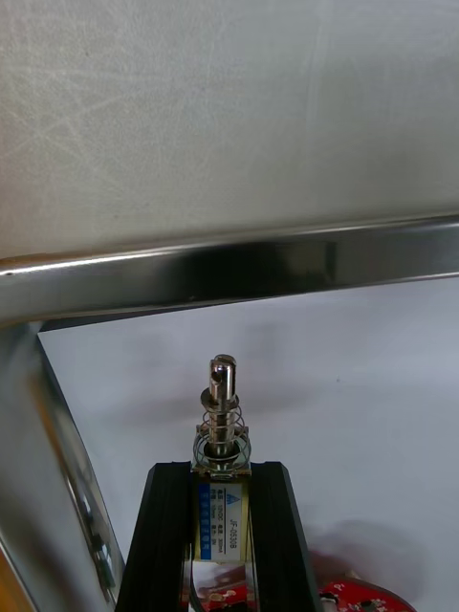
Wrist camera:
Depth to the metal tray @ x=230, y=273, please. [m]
I'd estimate 0.068 m.
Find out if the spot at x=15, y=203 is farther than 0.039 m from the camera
Yes.
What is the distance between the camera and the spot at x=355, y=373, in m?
Looks like 0.112 m.
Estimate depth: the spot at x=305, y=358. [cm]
It's 10.9 cm away.
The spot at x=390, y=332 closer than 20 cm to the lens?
Yes.
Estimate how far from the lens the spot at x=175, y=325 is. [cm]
It's roughly 10.3 cm from the lens.
